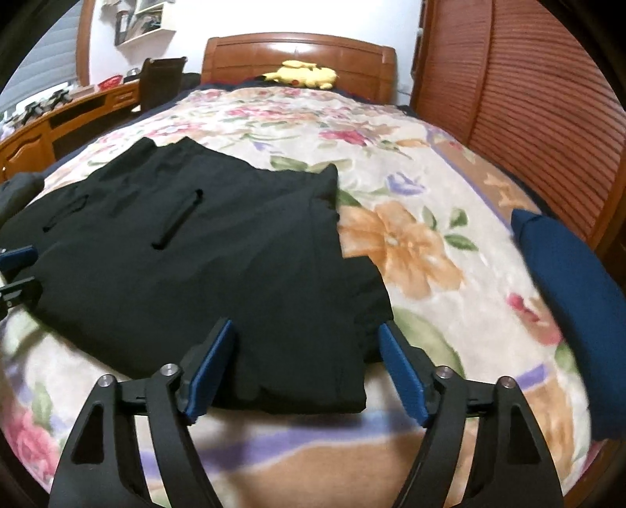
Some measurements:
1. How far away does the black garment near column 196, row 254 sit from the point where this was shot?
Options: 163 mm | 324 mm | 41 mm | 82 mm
163 mm
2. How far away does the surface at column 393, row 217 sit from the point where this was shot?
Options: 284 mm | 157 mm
284 mm
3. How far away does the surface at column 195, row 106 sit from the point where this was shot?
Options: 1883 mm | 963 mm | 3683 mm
963 mm
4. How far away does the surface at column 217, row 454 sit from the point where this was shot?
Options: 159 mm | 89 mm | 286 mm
89 mm
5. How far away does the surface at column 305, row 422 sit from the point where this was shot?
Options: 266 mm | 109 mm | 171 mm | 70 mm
109 mm
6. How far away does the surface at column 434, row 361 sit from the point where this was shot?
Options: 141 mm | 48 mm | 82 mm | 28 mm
141 mm
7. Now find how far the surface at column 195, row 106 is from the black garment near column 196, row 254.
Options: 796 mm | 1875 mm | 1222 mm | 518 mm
1222 mm
